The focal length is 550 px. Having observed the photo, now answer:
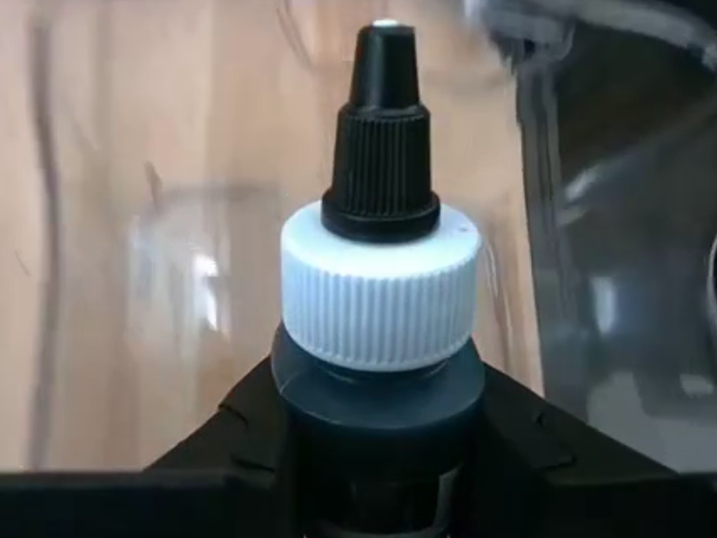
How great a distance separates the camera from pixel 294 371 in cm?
7.8

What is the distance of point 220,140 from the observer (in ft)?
0.66

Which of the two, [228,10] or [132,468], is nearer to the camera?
[132,468]

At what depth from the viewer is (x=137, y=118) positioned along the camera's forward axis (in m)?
0.19

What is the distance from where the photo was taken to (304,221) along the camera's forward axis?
0.251ft

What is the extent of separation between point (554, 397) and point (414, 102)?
0.627 ft

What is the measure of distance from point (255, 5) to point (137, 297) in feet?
0.42

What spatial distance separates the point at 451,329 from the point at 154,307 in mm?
134

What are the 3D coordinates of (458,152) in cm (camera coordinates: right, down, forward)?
(4.2, -5.0, 23.9)

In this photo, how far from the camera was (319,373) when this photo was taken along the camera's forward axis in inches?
3.01

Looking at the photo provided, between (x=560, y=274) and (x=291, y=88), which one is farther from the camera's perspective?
(x=560, y=274)

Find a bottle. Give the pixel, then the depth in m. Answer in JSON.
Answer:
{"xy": [378, 341], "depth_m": 0.070}

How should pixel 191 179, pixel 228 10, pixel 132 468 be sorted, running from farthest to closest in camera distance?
pixel 228 10
pixel 191 179
pixel 132 468

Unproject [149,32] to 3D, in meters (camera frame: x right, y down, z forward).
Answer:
(-0.080, -0.090, 0.200)

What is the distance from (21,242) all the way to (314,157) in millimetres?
108

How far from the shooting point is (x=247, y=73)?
0.21 metres

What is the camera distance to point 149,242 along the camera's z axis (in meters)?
0.18

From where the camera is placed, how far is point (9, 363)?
0.16 metres
